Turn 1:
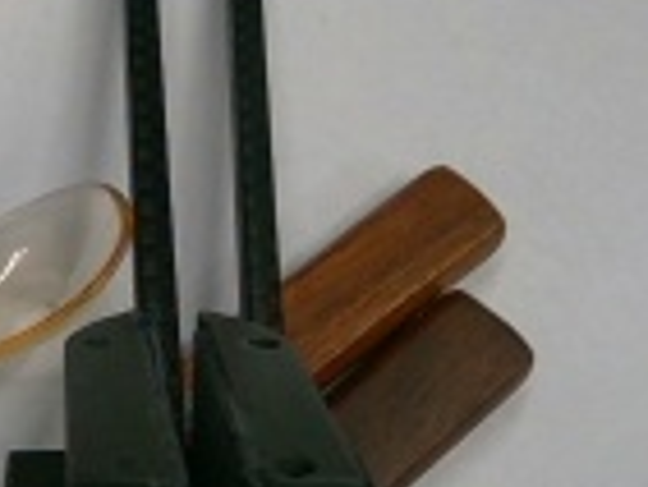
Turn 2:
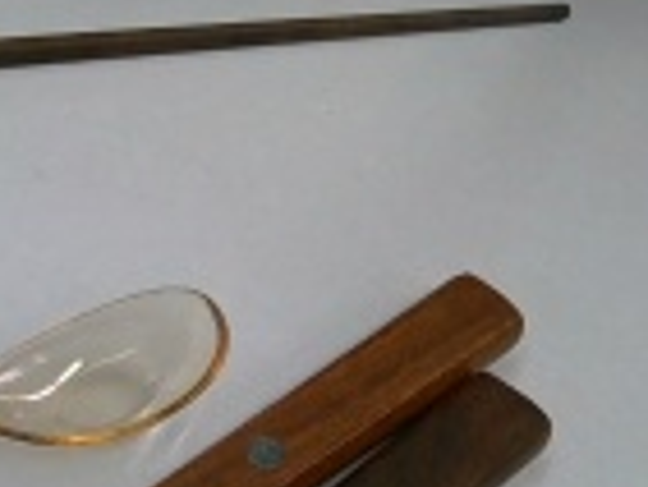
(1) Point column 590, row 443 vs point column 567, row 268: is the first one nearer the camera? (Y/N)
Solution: Y
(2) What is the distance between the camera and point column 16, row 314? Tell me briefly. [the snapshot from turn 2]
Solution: About 17.4 cm from the camera.
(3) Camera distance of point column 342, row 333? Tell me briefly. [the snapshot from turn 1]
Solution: That's 14.2 cm.
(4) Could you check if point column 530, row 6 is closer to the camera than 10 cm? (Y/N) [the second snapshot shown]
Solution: N
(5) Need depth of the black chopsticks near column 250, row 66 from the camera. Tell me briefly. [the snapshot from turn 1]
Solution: I'd estimate 17.6 cm.
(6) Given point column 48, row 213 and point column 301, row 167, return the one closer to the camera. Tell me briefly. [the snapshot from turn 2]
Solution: Point column 48, row 213.
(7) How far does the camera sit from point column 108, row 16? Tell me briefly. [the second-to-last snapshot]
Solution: Depth: 17.7 cm.
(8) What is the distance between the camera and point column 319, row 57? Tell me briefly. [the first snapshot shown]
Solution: I'd estimate 18.6 cm.
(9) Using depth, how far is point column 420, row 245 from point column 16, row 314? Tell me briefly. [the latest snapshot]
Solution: About 8.7 cm.
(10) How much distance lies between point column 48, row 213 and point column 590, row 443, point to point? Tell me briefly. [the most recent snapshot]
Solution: I get 11.0 cm.
